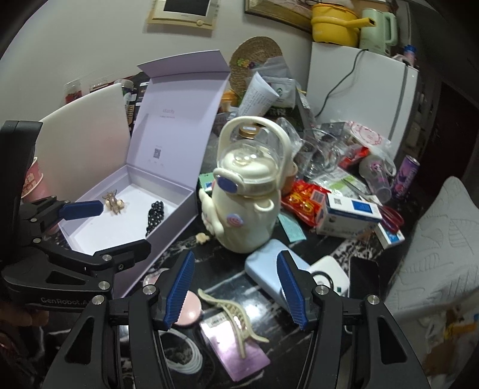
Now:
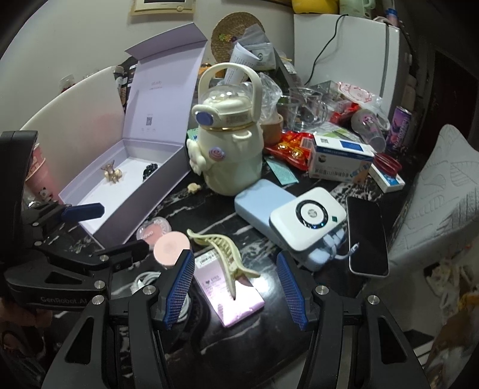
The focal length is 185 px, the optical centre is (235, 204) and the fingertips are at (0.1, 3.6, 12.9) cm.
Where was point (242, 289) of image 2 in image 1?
[251, 351]
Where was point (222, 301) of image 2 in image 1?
[231, 359]
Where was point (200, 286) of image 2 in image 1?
[212, 346]
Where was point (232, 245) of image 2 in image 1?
[244, 313]
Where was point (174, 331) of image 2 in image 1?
[187, 382]
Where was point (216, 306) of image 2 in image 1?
[226, 362]
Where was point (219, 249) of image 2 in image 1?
[231, 314]
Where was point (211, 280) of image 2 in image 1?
[222, 342]
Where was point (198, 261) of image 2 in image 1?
[209, 322]
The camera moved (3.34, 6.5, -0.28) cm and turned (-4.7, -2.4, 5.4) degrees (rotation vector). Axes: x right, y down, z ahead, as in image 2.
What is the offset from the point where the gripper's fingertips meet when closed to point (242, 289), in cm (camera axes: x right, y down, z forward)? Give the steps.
Match in image 1: (251, 351)
Lens distortion: too large to triangulate
Estimated depth ≈ 18.3 cm
Right of the camera ≈ 0.7 cm
Down from the camera ≈ 9.2 cm
Offset = (right, down, depth) - fingertips = (0.7, 9.2, 18.3) - (0.1, 3.6, 12.9) = (0.6, 5.6, 5.4) cm
Between the fingers? no
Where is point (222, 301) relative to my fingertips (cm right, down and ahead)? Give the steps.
Match in image 1: (231, 359)
Lens distortion: too large to triangulate
Estimated depth ≈ 17.6 cm
Right of the camera ≈ -1.4 cm
Down from the camera ≈ 10.3 cm
Offset = (right, down, depth) - fingertips = (-1.4, 10.3, 17.6) - (0.1, 3.6, 12.9) = (-1.5, 6.7, 4.7) cm
Between the fingers? no
